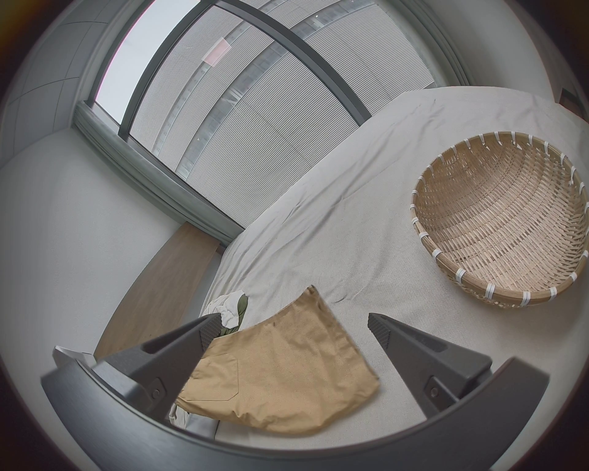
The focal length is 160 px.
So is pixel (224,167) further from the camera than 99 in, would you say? no
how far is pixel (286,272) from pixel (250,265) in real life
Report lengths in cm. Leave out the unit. 31.2
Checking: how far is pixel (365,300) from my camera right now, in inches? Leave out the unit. 9.7
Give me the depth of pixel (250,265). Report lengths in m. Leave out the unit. 0.735
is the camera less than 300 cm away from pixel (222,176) yes
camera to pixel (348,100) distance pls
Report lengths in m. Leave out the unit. 0.824
